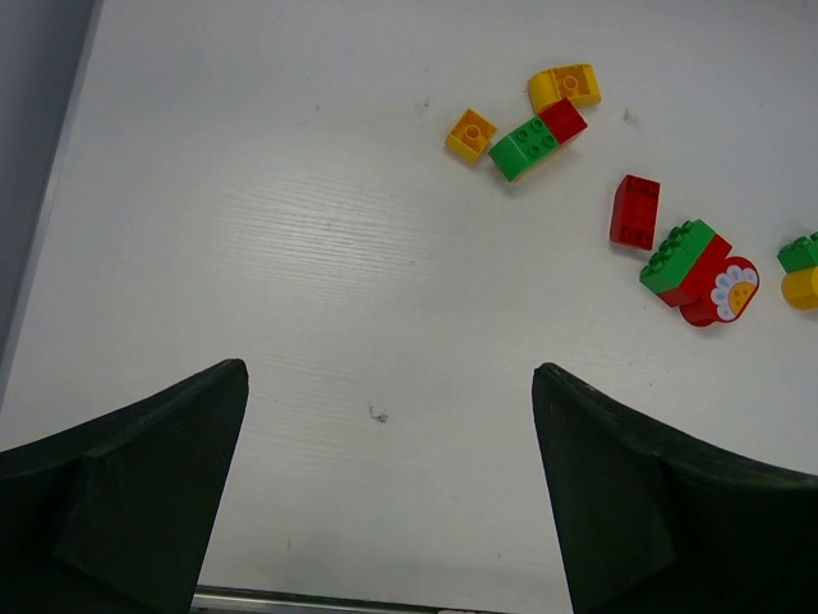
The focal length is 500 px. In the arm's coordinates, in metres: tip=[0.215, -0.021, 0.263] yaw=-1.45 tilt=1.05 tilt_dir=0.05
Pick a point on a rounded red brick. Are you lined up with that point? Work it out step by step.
Rounded red brick: pixel (722, 292)
Spot straight below the gripper: (358, 387)
Error right in the image ≈ 0.299 m
Error up in the image ≈ 0.081 m
Image right, in the arm's axes = (cos(yaw), sin(yaw)) = (cos(-1.45), sin(-1.45)) = (0.121, -0.993)
Image up, in the arm's axes = (-sin(yaw), cos(yaw)) = (0.993, 0.121)
Move = error right × image right + error up × image up = 0.299 × (0.121, -0.993) + 0.081 × (0.993, 0.121) = (0.117, -0.287) m
Goal = tip + move = (0.215, -0.021) + (0.117, -0.287) = (0.332, -0.308) m
Length of the move = √(0.117² + (-0.287)²) = 0.310 m
Lined up (within 0.02 m)? 0.310 ≥ 0.02, so no
